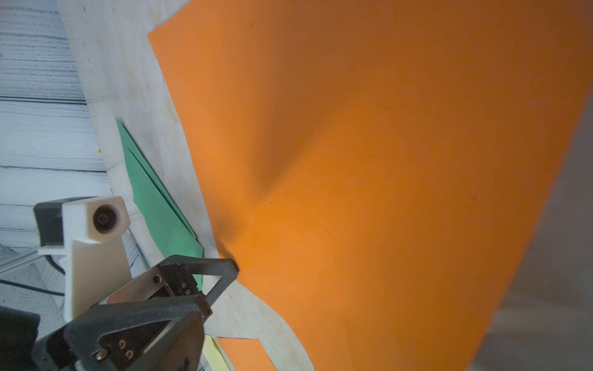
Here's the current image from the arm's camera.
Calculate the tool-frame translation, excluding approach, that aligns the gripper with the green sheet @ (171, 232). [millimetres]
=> Left by 172 mm, then down by 87 mm.
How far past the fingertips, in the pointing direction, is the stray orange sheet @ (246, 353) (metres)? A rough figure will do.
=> 0.09 m.
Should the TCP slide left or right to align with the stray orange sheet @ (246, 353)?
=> Left.
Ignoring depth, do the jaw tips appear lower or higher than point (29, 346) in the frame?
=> Higher.
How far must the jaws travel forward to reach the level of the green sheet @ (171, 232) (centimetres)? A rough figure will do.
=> 17 cm.
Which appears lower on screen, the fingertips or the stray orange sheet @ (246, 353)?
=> The stray orange sheet @ (246, 353).
